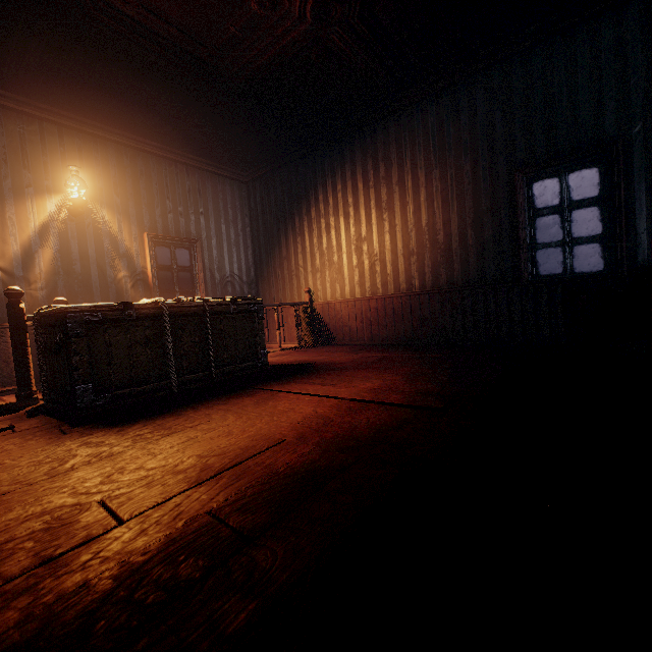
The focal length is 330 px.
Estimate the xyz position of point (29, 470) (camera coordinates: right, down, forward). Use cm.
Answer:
(-152, 74, 167)

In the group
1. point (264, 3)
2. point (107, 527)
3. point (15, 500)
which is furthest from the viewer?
point (264, 3)

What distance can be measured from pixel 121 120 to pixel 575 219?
14884mm

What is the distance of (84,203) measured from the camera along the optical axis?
489cm

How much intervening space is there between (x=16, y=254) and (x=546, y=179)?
53.4ft

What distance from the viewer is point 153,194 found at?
591 cm

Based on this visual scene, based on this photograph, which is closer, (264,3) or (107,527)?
(107,527)

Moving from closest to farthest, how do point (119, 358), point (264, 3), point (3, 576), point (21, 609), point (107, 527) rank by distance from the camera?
point (21, 609)
point (3, 576)
point (107, 527)
point (119, 358)
point (264, 3)

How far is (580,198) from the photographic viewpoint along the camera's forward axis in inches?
493

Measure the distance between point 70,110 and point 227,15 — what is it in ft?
9.92

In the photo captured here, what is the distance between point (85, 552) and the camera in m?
1.02

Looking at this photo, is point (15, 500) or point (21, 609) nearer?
point (21, 609)

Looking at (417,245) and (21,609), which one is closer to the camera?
(21,609)

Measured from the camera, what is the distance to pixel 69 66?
4.04 metres

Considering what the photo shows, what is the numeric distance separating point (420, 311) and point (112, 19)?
17.0 feet

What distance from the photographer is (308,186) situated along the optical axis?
6.49 metres

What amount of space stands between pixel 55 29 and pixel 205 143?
2617mm

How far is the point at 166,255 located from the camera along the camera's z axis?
6.51 m

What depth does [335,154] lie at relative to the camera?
19.8 ft

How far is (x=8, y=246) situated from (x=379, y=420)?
17.9ft

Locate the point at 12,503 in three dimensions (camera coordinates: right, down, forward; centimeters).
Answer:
(-130, 74, 135)

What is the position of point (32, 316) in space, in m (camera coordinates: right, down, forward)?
(-2.94, -0.10, 3.26)

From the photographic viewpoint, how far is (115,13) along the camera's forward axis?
3.40 m
